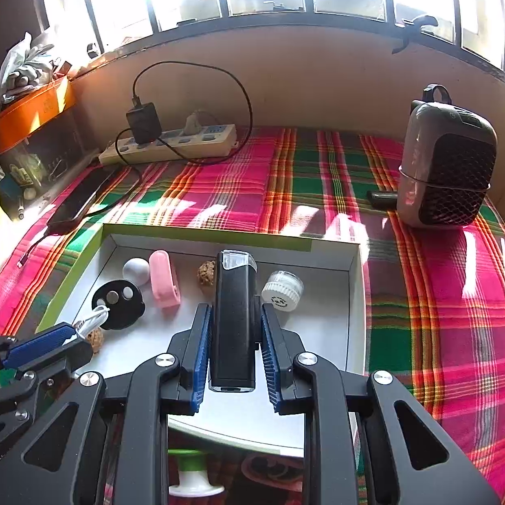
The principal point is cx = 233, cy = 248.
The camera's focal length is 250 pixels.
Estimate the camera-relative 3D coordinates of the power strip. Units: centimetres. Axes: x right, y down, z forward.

(-2.6, -15.8, 34.7)

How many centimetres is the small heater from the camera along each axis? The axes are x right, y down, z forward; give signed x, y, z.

(17.3, -6.3, 16.3)

